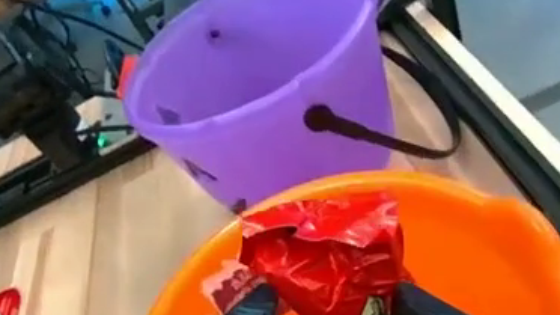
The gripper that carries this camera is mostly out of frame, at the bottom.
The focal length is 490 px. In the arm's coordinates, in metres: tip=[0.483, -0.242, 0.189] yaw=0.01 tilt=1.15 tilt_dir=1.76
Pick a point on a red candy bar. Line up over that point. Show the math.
Red candy bar: pixel (340, 282)
Going straight down, the gripper lands at: (348, 309)
Offset right in the picture ≈ 0.001 m
Offset up in the picture ≈ 0.002 m
Picture right, in the arm's axes = (cos(yaw), sin(yaw)) = (cos(0.01), sin(0.01)) = (1.000, 0.010)
Picture up, in the arm's axes = (-sin(yaw), cos(yaw)) = (-0.010, 1.000)
Move = offset right · picture right + offset up · picture up = 0.001 · (1.000, 0.010) + 0.002 · (-0.010, 1.000) = (0.001, 0.002) m
Target = tip + move = (0.483, -0.242) + (0.001, 0.002) = (0.484, -0.240) m
Length of the move = √(0.001² + 0.002²) = 0.002 m
Lined up already (within 0.02 m)? 0.002 < 0.02, so yes
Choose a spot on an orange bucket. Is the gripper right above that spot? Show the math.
Orange bucket: pixel (529, 305)
Going straight down, the gripper lands at: (348, 309)
Offset right in the picture ≈ 0.044 m
Offset up in the picture ≈ 0.033 m
Picture right, in the arm's axes = (cos(yaw), sin(yaw)) = (cos(0.01), sin(0.01)) = (1.000, 0.010)
Picture up, in the arm's axes = (-sin(yaw), cos(yaw)) = (-0.010, 1.000)
Move = offset right · picture right + offset up · picture up = 0.044 · (1.000, 0.010) + 0.033 · (-0.010, 1.000) = (0.044, 0.033) m
Target = tip + move = (0.483, -0.242) + (0.044, 0.033) = (0.527, -0.209) m
Length of the move = √(0.044² + 0.033²) = 0.055 m
Lined up (within 0.02 m)? 0.055 ≥ 0.02, so no
